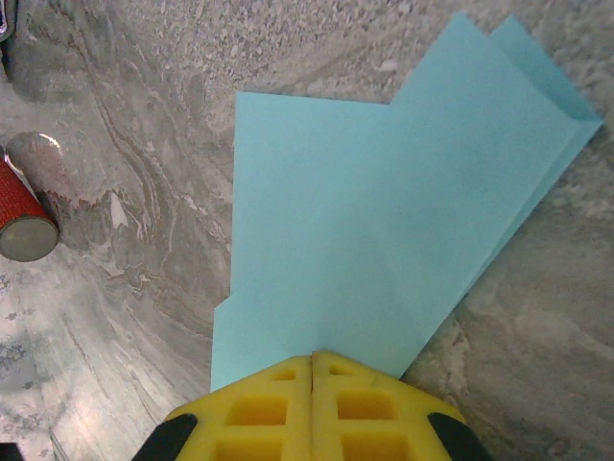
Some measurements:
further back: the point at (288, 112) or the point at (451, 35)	point at (288, 112)
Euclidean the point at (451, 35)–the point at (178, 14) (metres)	0.09
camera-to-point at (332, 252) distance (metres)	0.08
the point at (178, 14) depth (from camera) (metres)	0.11
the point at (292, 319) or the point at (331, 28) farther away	point at (292, 319)
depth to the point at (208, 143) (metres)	0.11
